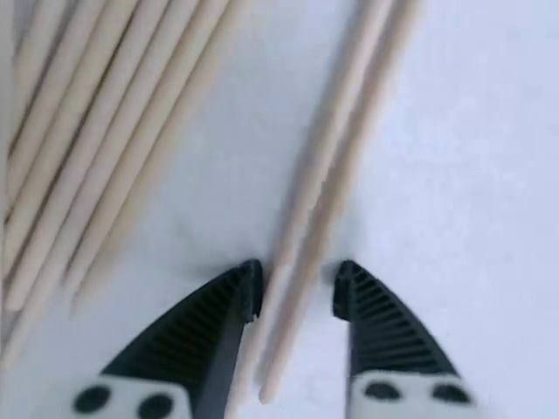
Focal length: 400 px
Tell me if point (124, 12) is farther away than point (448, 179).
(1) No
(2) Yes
(1)
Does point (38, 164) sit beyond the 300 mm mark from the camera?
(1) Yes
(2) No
(2)
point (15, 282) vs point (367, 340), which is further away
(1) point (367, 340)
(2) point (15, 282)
(2)
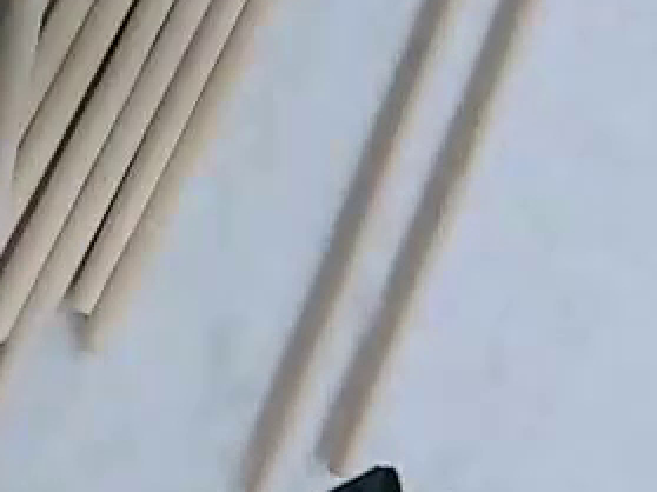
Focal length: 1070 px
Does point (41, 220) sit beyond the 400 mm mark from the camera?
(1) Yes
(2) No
(2)
